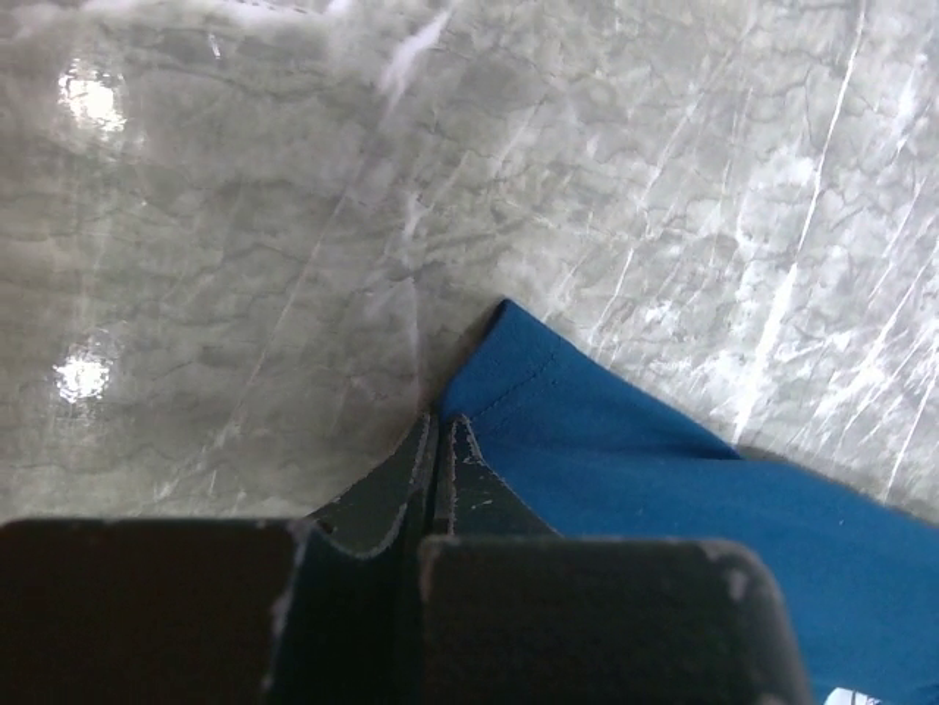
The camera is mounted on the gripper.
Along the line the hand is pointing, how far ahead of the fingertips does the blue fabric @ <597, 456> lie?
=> That'd be 0.9 cm.
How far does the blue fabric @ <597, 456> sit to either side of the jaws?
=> Around 4.6 cm right.
